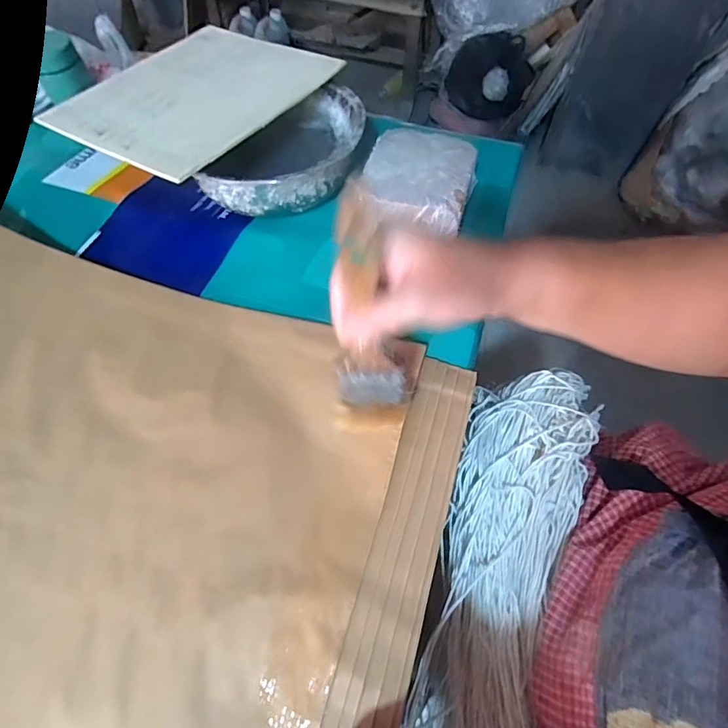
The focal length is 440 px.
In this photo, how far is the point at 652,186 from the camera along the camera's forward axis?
1334 mm

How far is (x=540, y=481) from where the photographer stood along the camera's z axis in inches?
15.91

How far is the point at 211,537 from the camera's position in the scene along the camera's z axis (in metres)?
0.320

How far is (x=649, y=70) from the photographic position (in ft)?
4.011

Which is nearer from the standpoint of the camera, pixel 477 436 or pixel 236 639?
pixel 236 639

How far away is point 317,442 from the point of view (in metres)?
0.349

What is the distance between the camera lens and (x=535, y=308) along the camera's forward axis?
0.272m

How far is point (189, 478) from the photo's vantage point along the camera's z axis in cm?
34.4

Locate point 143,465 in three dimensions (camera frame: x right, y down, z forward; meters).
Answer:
(-0.175, 0.080, 0.350)

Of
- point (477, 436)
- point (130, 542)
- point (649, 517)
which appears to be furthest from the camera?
point (477, 436)

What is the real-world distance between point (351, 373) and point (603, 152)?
5.137ft

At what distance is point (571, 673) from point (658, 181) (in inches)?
57.85

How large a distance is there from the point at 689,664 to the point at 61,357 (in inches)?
20.01

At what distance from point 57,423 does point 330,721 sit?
301 millimetres

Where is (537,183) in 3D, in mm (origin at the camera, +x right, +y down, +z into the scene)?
(622, -648, 1583)

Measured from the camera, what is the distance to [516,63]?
5.489 ft

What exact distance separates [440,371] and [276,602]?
22.2 centimetres

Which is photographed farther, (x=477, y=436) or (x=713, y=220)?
(x=713, y=220)

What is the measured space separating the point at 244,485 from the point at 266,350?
0.122 meters

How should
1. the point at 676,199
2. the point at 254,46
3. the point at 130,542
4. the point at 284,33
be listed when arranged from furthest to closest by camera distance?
1. the point at 284,33
2. the point at 676,199
3. the point at 254,46
4. the point at 130,542

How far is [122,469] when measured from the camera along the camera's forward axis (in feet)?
1.141

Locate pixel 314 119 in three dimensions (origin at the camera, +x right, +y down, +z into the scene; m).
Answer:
(-0.063, -0.313, 0.563)

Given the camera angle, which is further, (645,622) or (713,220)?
(713,220)
